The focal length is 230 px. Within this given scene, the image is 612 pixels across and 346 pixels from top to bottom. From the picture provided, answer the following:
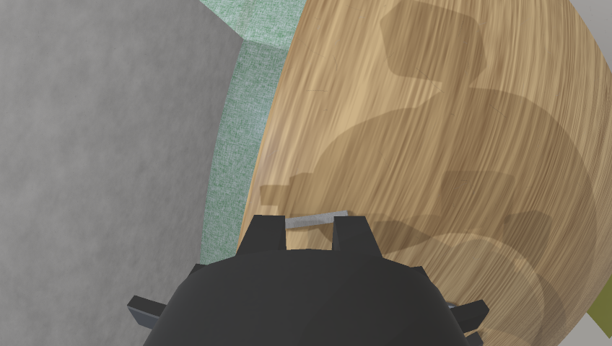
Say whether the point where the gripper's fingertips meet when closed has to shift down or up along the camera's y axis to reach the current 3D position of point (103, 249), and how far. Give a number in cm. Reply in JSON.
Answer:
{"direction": "down", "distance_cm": 14.7}

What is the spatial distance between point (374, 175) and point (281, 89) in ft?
0.200

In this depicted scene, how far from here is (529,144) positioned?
0.334 ft

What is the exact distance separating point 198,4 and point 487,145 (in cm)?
67.1

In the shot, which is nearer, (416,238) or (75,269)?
(416,238)

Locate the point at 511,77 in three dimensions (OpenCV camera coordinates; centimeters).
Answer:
(12.3, -5.7, 9.1)

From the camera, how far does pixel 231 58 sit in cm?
82.7

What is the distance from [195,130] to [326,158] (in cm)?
77.4

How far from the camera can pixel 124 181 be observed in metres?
0.421

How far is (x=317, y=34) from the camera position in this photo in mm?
92

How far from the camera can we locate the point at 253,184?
0.371ft

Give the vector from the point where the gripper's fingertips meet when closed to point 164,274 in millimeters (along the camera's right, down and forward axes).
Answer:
(-563, 375, 635)

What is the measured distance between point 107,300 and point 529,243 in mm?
796

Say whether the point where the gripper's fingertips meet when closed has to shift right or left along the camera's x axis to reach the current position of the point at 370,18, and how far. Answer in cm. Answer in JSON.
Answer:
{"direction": "right", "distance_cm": 2.9}

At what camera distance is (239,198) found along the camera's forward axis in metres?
1.079

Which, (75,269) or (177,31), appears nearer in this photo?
(75,269)

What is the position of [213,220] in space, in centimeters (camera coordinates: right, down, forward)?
(-47.9, 24.6, 112.0)

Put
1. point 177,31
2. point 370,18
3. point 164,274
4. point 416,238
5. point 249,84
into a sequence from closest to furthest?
1. point 370,18
2. point 416,238
3. point 177,31
4. point 164,274
5. point 249,84

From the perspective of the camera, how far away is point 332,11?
0.288 feet

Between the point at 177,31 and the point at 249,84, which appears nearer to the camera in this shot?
the point at 177,31

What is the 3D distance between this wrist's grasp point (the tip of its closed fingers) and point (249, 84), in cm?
95.0

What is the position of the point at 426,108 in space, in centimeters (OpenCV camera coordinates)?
(5.9, -3.2, 10.0)

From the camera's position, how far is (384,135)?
0.343 ft

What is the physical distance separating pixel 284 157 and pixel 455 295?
16.8cm

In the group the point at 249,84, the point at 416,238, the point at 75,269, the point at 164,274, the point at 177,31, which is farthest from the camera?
the point at 249,84

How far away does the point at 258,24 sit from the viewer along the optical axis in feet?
2.767

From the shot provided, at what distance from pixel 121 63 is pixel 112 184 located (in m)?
0.254
